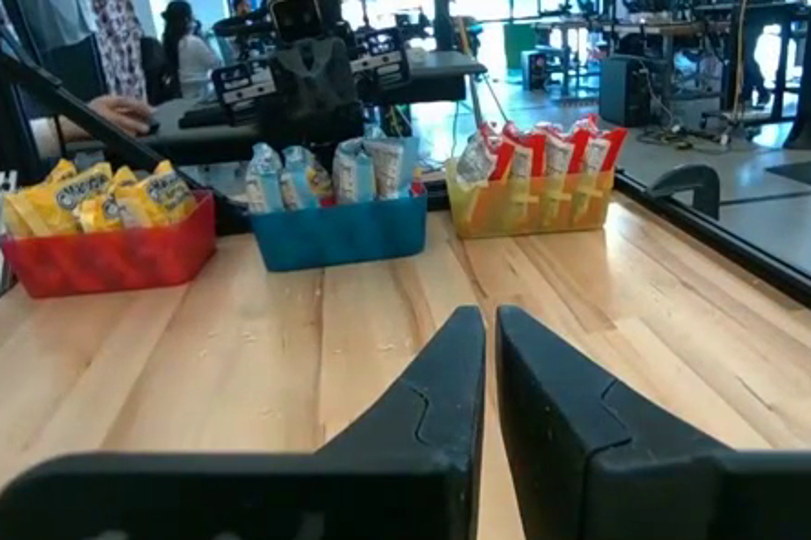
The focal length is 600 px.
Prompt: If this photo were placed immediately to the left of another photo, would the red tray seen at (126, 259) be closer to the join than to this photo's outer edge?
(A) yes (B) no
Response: (B) no

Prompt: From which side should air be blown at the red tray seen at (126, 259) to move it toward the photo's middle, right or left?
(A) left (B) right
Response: (A) left

